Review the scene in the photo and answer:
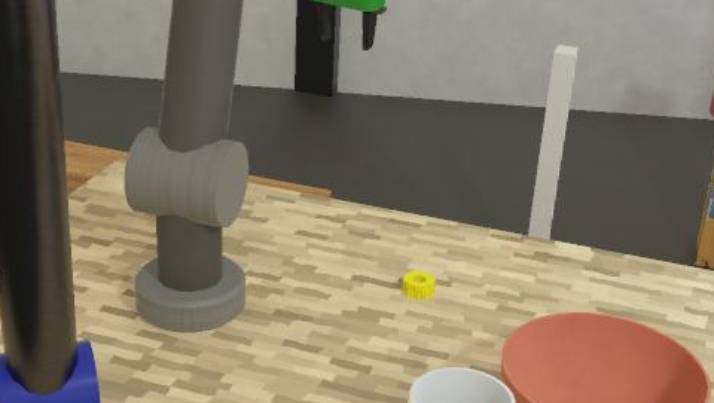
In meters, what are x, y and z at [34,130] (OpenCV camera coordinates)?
(-0.190, -0.042, 0.613)

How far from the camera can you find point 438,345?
101.9cm

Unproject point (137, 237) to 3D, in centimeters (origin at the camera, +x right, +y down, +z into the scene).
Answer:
(-25.2, 4.1, 119.0)

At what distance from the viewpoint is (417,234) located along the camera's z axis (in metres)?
1.231

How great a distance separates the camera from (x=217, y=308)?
3.330 ft

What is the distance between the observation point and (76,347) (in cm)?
73.8

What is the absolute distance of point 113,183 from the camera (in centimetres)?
131.3

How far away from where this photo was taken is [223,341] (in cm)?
100.8

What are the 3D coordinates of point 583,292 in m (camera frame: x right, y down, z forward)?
(0.250, 0.100, 1.127)

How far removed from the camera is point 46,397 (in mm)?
732

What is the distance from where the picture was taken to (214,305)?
1011 millimetres

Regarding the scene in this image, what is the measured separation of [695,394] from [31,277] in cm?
55.4

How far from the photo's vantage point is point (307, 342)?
1.013 metres
